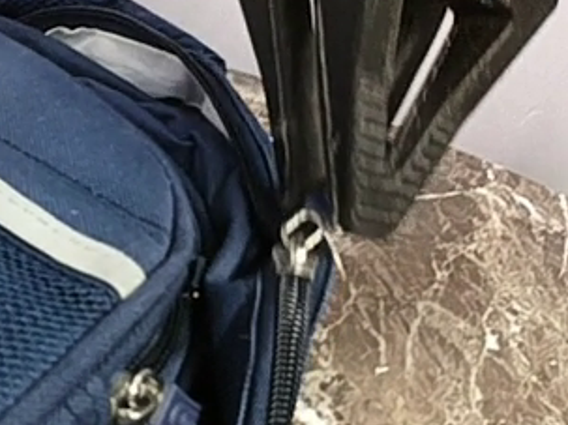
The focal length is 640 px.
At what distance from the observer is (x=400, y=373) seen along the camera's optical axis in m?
0.218

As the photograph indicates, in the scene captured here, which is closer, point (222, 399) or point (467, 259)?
point (222, 399)

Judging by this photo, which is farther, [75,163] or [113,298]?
[75,163]

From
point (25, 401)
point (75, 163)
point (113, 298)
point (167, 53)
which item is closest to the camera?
point (25, 401)

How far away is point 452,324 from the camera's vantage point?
247 millimetres

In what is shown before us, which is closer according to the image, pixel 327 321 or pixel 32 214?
pixel 32 214

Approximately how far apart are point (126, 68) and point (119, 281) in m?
0.097

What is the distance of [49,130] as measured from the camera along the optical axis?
0.433ft

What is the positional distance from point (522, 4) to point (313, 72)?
0.173 feet

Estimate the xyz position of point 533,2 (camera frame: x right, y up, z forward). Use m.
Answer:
(0.060, 0.051, 0.142)

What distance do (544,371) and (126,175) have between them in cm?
19.0

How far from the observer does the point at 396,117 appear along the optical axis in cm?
14.9

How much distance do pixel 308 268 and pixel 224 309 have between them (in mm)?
19

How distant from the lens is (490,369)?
0.768ft

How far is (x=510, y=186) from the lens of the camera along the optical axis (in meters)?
0.360

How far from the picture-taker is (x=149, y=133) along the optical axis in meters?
0.167

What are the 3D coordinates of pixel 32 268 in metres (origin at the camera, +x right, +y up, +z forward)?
(-0.041, -0.009, 0.098)

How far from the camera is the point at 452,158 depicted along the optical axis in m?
0.364

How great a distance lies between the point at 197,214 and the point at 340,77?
0.044 meters

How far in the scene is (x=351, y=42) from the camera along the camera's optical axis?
0.124 meters

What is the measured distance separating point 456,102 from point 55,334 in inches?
3.95

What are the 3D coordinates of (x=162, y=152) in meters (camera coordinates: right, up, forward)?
(-0.029, 0.015, 0.153)

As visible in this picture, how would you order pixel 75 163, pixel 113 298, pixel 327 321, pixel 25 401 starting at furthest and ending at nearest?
pixel 327 321 > pixel 75 163 > pixel 113 298 > pixel 25 401
